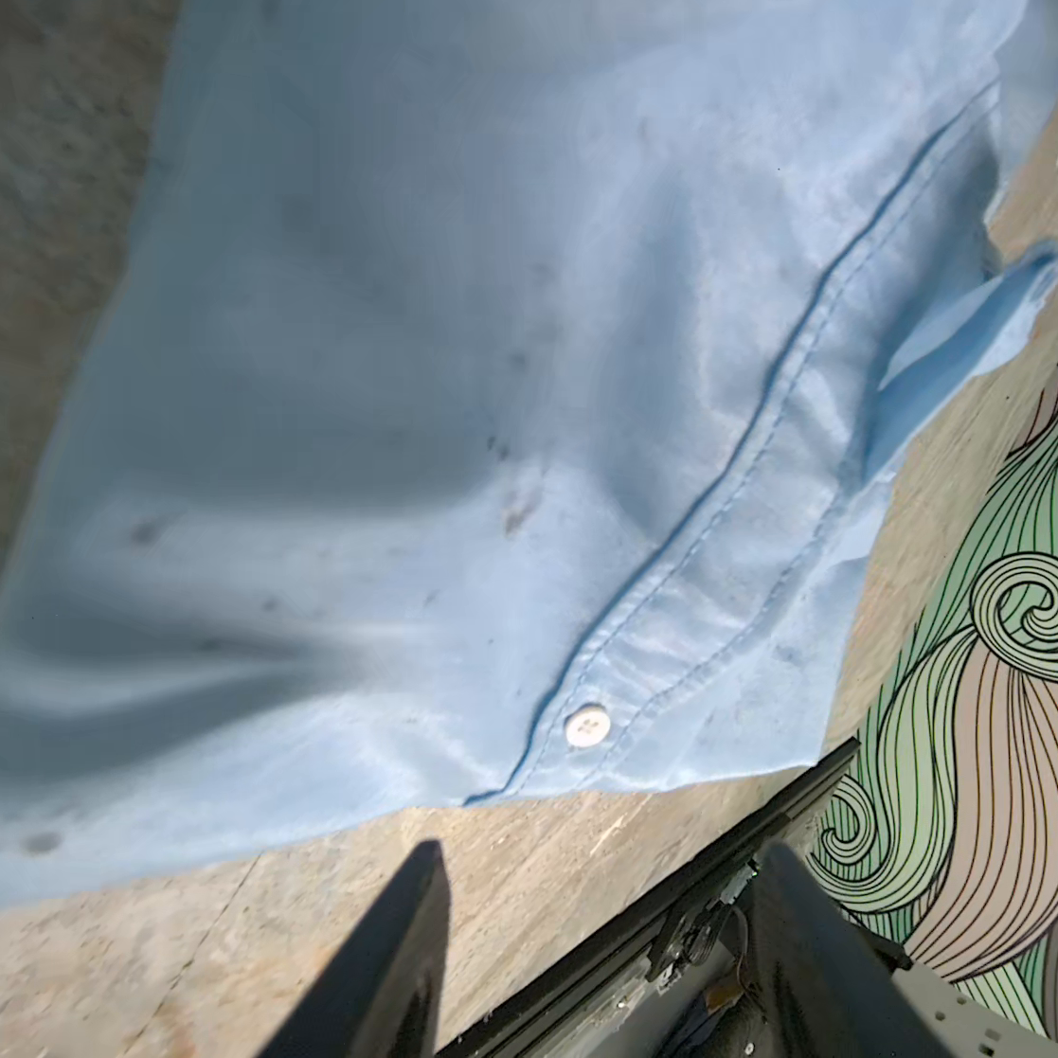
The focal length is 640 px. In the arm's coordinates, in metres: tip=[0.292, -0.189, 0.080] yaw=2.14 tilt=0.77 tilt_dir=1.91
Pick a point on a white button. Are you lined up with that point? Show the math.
White button: at (587, 728)
Where the gripper would land if lowered straight down: (436, 690)
Gap right in the image ≈ 0.031 m
Gap up in the image ≈ -0.034 m
Image right, in the arm's axes = (cos(yaw), sin(yaw)) = (cos(2.14), sin(2.14)) = (-0.539, 0.842)
Image up, in the arm's axes = (-sin(yaw), cos(yaw)) = (-0.842, -0.539)
Move = gap right × image right + gap up × image up = 0.031 × (-0.539, 0.842) + (-0.034) × (-0.842, -0.539) = (0.012, 0.044) m
Goal = tip + move = (0.292, -0.189) + (0.012, 0.044) = (0.304, -0.145) m
Distance to move = √(0.012² + 0.044²) = 0.046 m
Lined up (within 0.02 m)? 0.046 ≥ 0.02, so no
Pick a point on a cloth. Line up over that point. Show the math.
Cloth: at (555, 306)
Where the gripper would land if lowered straight down: (436, 690)
Gap right in the image ≈ 0.027 m
Gap up in the image ≈ 0.064 m
Image right, in the arm's axes = (cos(yaw), sin(yaw)) = (cos(2.14), sin(2.14)) = (-0.539, 0.842)
Image up, in the arm's axes = (-sin(yaw), cos(yaw)) = (-0.842, -0.539)
Move = gap right × image right + gap up × image up = 0.027 × (-0.539, 0.842) + 0.064 × (-0.842, -0.539) = (-0.068, -0.012) m
Goal = tip + move = (0.292, -0.189) + (-0.068, -0.012) = (0.224, -0.201) m
Distance to move = √((-0.068)² + (-0.012)²) = 0.069 m
Lined up before moving (within 0.02 m)? 0.069 ≥ 0.02, so no
